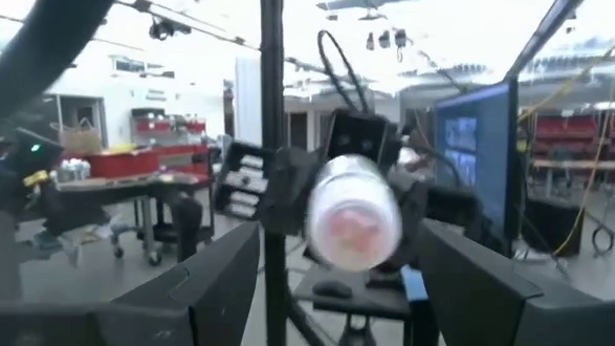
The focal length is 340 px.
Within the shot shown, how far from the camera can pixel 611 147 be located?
475.7cm

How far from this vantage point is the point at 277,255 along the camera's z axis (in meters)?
0.664

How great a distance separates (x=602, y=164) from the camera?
4.796 m

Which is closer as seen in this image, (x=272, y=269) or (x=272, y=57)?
(x=272, y=57)

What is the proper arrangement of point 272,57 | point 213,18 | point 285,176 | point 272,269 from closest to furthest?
1. point 285,176
2. point 272,57
3. point 272,269
4. point 213,18

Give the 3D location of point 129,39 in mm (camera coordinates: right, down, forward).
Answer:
(-2620, -1963, 4912)

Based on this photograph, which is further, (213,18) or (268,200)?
(213,18)

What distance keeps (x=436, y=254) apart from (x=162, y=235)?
4.234m

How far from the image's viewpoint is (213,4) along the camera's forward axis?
424.6 centimetres

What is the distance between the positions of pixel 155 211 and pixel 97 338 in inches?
173.34

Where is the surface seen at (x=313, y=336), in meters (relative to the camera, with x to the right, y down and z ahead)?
(0.013, 0.334, 0.683)

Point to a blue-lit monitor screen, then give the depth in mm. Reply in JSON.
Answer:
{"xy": [470, 145], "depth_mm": 978}

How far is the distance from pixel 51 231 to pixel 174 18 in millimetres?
2681

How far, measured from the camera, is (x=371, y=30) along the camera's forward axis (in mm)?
4912

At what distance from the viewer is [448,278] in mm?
84

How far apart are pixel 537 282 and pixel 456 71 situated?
18.129ft

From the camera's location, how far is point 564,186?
498.0 centimetres

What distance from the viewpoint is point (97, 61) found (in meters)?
4.851
